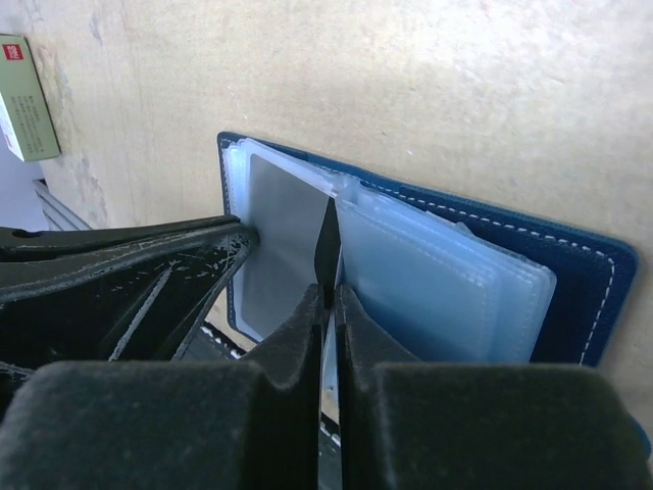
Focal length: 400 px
Is the surface at (597, 110) further back in the scene than the surface at (374, 178)? True or false? false
distance from the surface at (513, 48) to the surface at (260, 85)? Round it. Reply in plain English. Best guess: 0.09 meters.
Along the viewing direction, how far away is the surface at (271, 355)? Round it. Reply in plain English. The camera is 0.08 meters from the surface at (271, 355).
The surface at (22, 353) — depth? Round it. Reply in plain English. It's about 0.13 meters away.
I want to know how far the surface at (583, 126) is from the camera. Round it. Reply in plain English. Roughly 0.08 meters.
Tell me how far into the scene the surface at (513, 48) sits, measured from the camera. Round it. Reply in plain English. 0.09 meters or so.
What's the distance to the surface at (260, 85) from the camera position? Round it. Reply in plain English. I'd estimate 0.15 meters.
